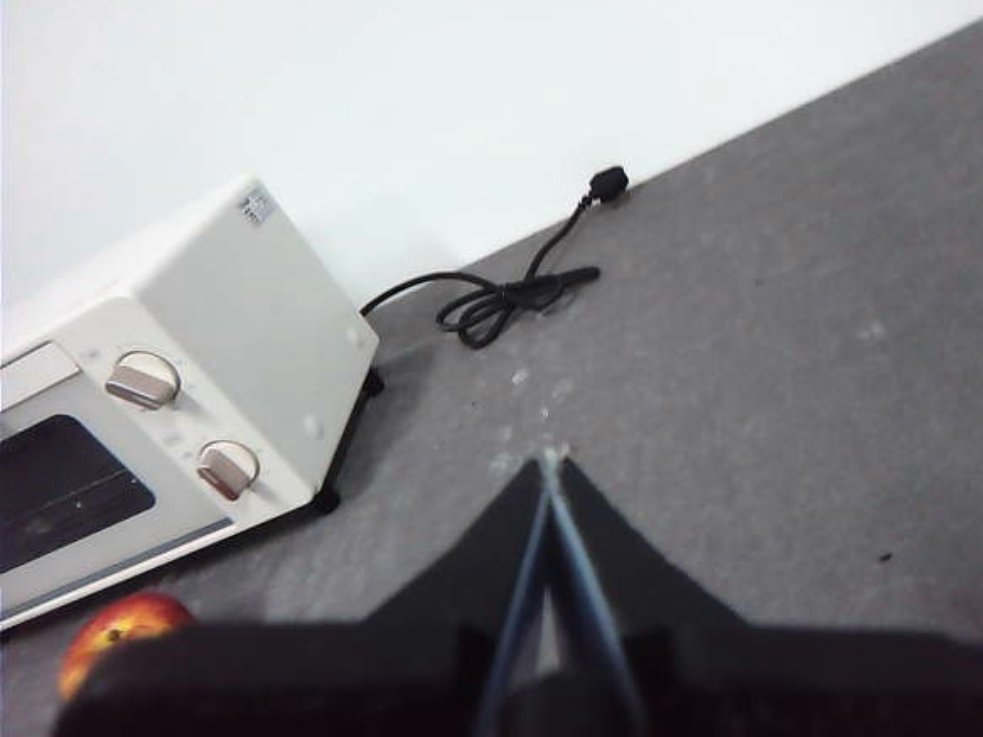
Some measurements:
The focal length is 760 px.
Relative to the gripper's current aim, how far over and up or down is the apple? Left 22.5 centimeters, then down 22.7 centimeters.
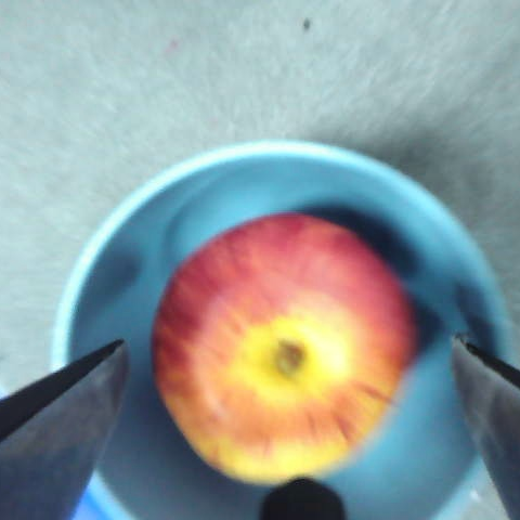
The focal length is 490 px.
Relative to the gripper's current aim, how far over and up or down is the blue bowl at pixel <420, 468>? Right 3.6 centimeters, then down 3.5 centimeters.
